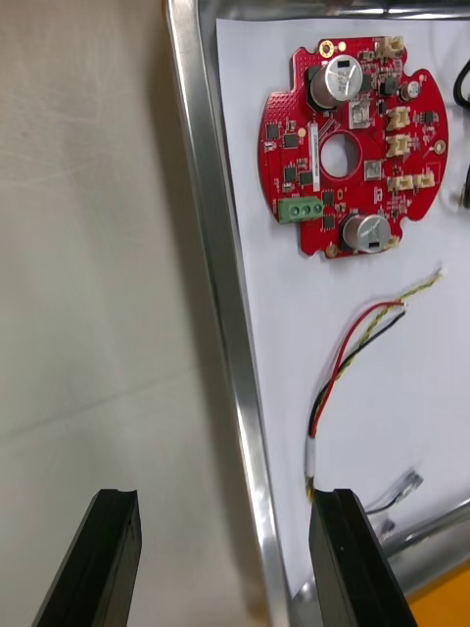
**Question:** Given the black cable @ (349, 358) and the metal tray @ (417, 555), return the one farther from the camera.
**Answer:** metal tray

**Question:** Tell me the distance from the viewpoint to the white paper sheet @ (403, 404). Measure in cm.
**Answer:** 23.7

